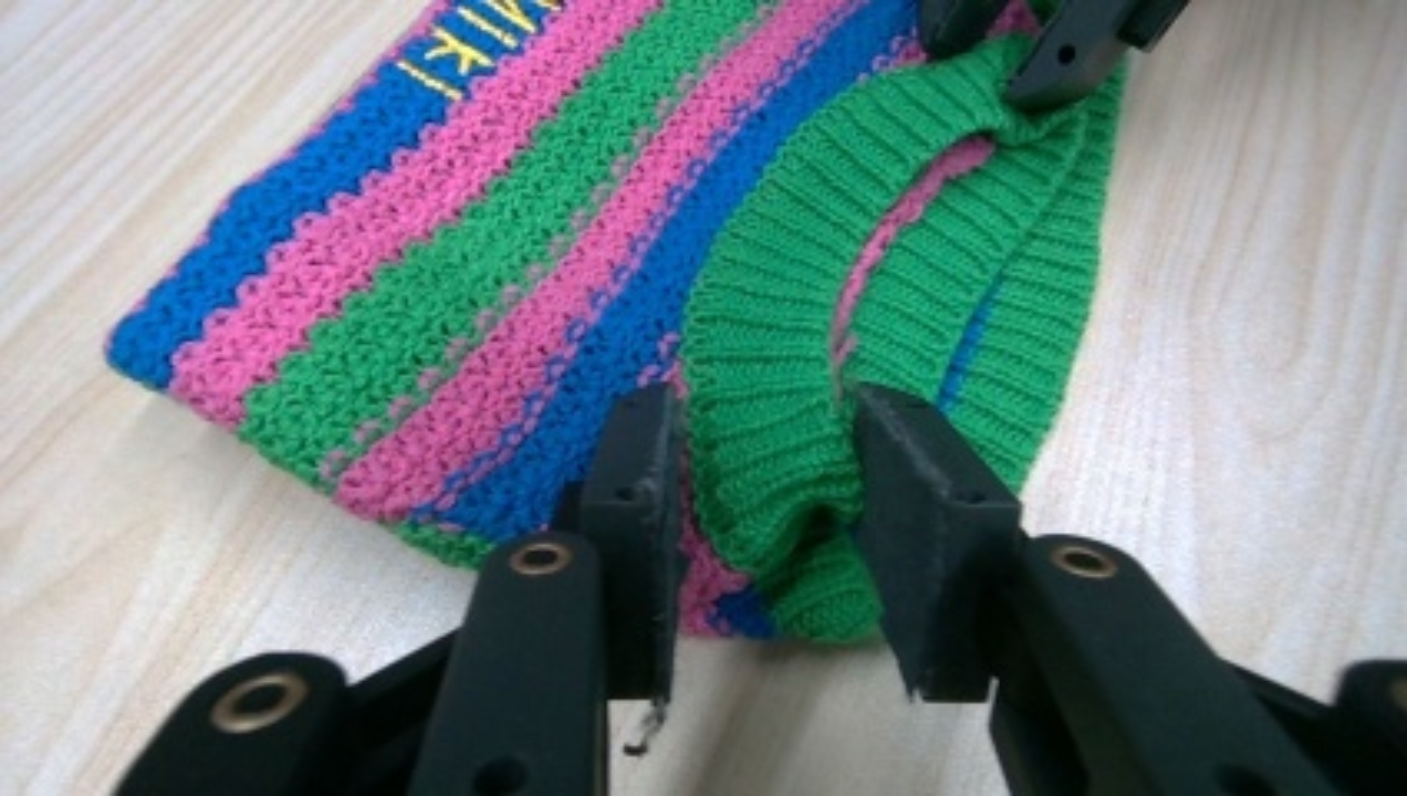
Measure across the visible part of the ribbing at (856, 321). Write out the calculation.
Physical size ≈ 5.8 cm
Edges: (700, 272), (1064, 387)
Apparent size = √((1064 − 700)² + (387 − 272)²) = 382 px
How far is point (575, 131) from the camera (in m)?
0.124
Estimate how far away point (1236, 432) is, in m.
0.120
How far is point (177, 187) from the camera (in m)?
0.155
